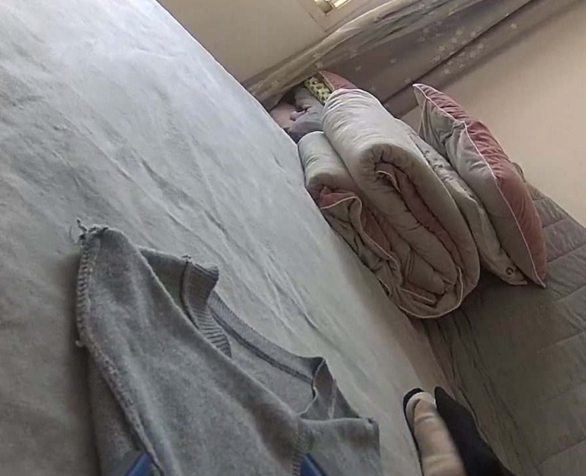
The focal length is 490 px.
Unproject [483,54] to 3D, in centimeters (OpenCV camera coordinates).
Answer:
(101.0, -100.3, 235.0)

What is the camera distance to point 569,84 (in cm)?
188.2

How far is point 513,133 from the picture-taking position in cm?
190.9

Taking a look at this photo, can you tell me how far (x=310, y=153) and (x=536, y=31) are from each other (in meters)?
1.87

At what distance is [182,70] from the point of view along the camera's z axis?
0.81 meters

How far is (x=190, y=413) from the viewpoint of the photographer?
0.21 metres

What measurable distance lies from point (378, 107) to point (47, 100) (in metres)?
1.11

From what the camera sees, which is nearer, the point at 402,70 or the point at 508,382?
the point at 508,382

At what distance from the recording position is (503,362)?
44.08 inches

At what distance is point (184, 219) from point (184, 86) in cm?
41.0

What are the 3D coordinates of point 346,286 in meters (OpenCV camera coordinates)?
(0.085, 0.075, 0.783)

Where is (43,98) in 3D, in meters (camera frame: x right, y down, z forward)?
(-0.168, -0.106, 0.307)

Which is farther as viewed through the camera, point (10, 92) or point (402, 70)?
point (402, 70)

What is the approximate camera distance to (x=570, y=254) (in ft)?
4.24

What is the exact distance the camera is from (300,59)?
7.205 feet

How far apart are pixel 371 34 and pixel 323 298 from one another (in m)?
1.90

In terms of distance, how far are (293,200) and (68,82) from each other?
1.715 ft

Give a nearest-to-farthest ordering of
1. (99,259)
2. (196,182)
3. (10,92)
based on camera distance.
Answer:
(99,259) → (10,92) → (196,182)

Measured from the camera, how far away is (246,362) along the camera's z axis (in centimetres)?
32.1

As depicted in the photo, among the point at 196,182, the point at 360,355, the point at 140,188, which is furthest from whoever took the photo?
the point at 360,355

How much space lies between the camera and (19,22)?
1.186ft

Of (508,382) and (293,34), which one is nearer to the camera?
(508,382)

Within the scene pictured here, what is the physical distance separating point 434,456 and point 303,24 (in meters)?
2.12
